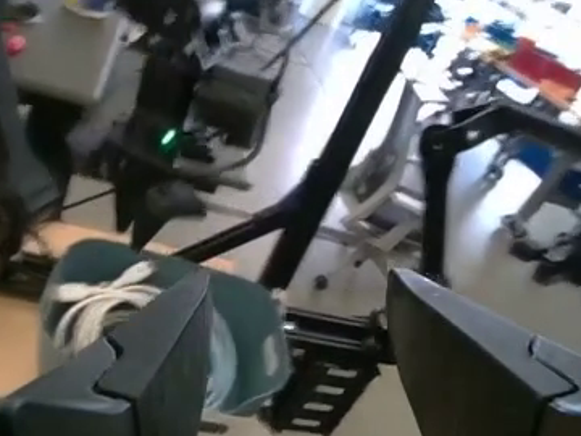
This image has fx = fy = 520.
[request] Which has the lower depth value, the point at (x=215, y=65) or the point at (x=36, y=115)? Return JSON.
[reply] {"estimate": "point at (x=215, y=65)"}
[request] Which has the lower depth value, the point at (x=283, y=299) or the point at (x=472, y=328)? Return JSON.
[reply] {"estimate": "point at (x=472, y=328)"}
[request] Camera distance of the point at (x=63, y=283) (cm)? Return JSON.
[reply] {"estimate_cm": 58.4}
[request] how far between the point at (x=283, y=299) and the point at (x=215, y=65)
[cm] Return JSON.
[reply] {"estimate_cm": 34.4}
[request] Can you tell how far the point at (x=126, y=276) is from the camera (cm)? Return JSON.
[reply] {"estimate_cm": 63.4}
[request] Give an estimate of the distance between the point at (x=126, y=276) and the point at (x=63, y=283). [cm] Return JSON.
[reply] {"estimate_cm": 7.7}
